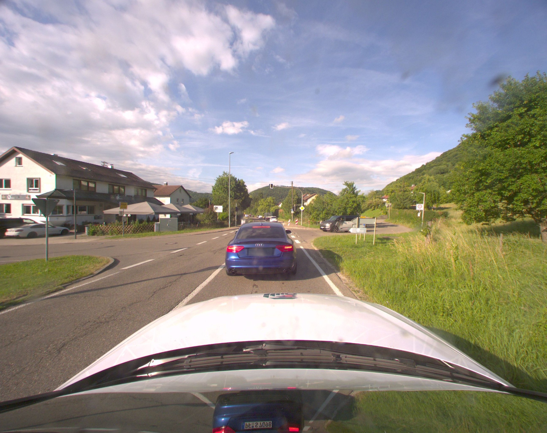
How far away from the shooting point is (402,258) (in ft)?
19.6

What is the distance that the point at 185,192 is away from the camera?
54894 millimetres

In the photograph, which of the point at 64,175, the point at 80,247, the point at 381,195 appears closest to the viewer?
the point at 80,247

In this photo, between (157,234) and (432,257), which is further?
(157,234)

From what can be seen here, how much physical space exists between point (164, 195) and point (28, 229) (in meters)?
29.5

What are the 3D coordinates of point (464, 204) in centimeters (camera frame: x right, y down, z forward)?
(1014, -58, 1110)

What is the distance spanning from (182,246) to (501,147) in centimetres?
1732

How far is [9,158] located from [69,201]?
30.0 ft

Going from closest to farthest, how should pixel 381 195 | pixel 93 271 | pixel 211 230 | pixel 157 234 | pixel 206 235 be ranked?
pixel 93 271, pixel 206 235, pixel 157 234, pixel 211 230, pixel 381 195

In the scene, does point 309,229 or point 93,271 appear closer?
point 93,271

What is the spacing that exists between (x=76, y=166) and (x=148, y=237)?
21.3m

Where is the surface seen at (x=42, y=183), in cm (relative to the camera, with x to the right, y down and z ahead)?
(-2825, -375, 2463)

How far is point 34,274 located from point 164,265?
380cm

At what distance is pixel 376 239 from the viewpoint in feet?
48.3

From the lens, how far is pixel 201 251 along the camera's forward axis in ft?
31.7

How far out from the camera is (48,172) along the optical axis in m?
24.5

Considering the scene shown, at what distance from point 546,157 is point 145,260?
16.5 metres

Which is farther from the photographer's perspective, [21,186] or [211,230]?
[21,186]

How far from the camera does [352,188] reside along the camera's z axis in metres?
28.2

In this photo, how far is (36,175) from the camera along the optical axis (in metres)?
24.7

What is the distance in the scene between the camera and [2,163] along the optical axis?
82.9 ft

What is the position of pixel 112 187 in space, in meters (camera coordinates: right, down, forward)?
(-25.48, -4.26, 31.64)

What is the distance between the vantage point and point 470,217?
10239 mm
